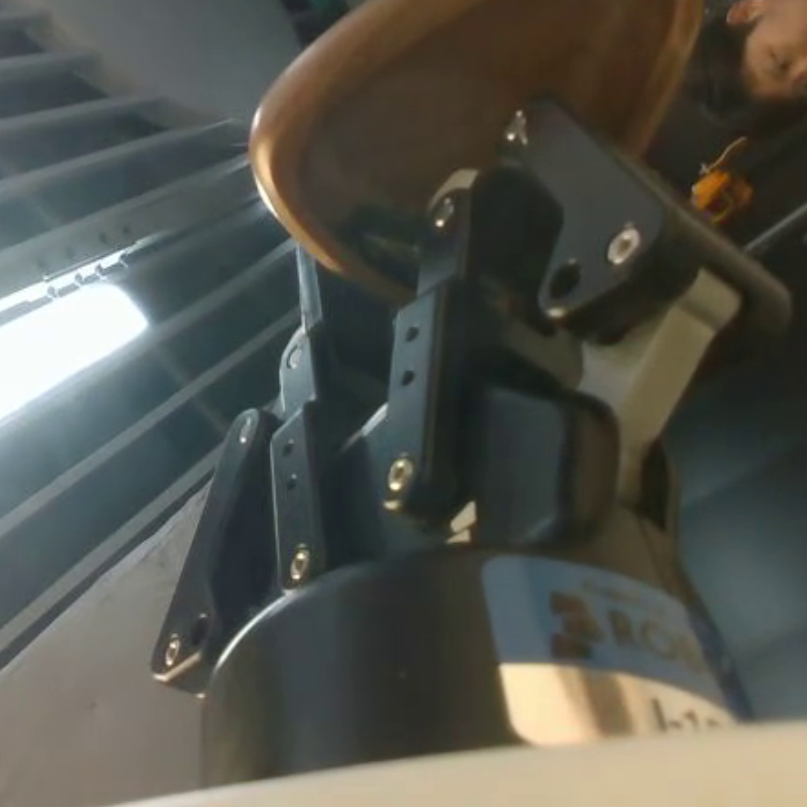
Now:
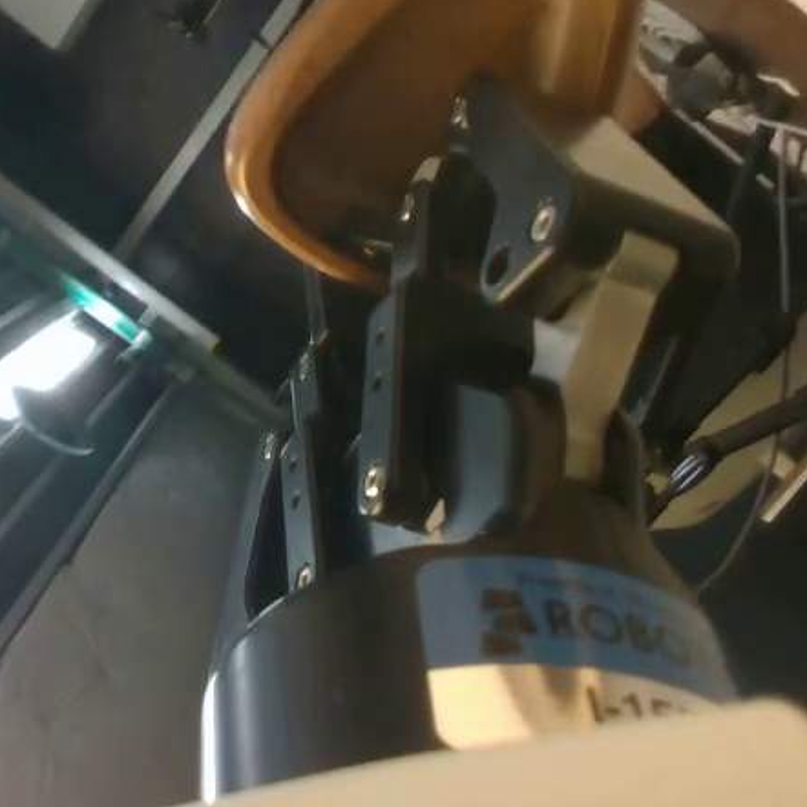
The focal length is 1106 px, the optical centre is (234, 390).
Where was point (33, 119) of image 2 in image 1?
out of view
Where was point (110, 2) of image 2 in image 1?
out of view
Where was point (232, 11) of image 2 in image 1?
out of view
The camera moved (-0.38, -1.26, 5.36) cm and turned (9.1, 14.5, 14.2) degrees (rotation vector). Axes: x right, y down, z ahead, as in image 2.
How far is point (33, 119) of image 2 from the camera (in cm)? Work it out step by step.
Match in image 1: out of view, so can't triangulate
Depth: about 453.4 cm
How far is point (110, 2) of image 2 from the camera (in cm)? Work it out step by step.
Match in image 1: out of view, so can't triangulate
Depth: about 435.6 cm
